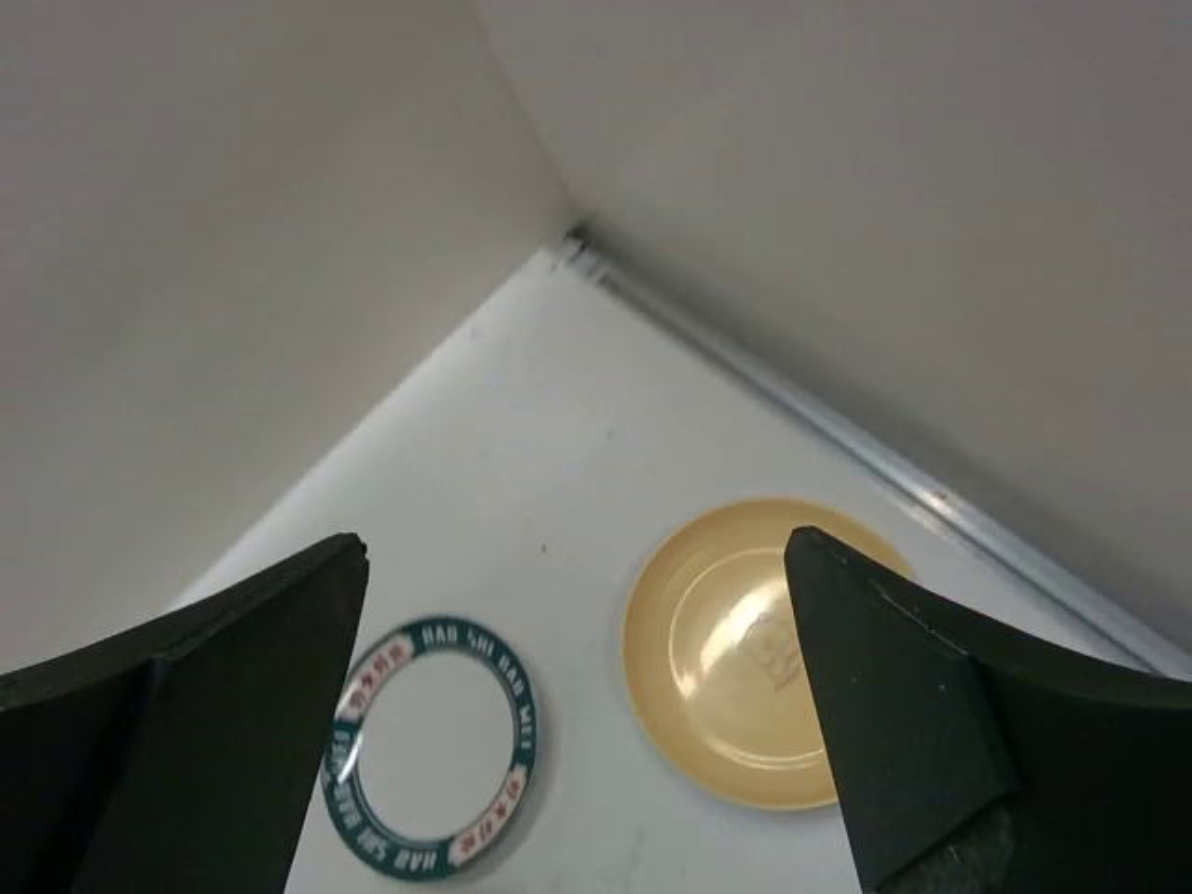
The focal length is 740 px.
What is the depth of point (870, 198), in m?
0.370
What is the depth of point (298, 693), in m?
0.116
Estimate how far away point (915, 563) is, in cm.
49.5
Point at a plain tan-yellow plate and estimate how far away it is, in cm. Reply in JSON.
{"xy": [710, 641], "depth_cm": 50.5}
